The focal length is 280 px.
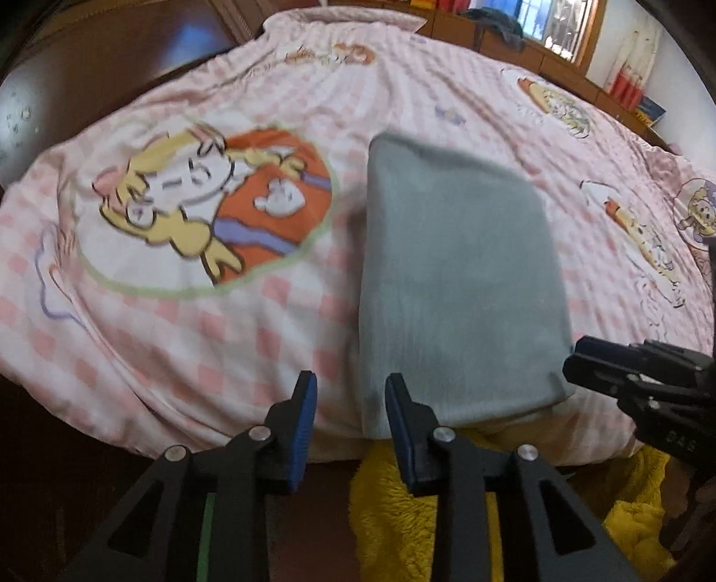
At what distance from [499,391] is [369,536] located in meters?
0.126

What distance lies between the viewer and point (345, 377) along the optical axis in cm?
16.5

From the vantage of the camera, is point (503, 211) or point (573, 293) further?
point (573, 293)

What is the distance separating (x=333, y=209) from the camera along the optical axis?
219mm

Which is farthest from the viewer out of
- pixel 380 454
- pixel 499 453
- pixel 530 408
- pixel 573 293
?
pixel 573 293

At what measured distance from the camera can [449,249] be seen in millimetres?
160

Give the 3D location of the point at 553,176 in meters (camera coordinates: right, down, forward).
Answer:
(0.320, -0.192, 0.353)

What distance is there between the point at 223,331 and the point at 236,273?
0.130 ft

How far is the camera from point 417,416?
85mm

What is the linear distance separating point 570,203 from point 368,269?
34.8 centimetres

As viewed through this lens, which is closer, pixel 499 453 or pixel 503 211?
pixel 499 453

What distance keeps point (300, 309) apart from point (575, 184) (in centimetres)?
50.4

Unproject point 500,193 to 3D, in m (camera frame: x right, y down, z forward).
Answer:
(0.106, -0.075, 0.184)

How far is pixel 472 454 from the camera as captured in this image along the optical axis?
0.206 ft

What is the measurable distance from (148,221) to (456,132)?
40.0 centimetres

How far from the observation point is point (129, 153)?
0.670ft

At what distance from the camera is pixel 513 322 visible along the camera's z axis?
0.505 ft

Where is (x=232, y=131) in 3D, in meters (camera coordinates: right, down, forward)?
(-0.140, -0.184, 0.262)

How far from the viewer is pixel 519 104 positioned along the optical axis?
21.72 inches

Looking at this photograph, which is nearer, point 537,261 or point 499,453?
point 499,453

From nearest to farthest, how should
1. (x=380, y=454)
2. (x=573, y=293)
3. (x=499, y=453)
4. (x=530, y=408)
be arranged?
(x=499, y=453) < (x=530, y=408) < (x=380, y=454) < (x=573, y=293)

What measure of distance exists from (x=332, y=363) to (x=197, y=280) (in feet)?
0.345

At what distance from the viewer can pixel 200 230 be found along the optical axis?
186 mm
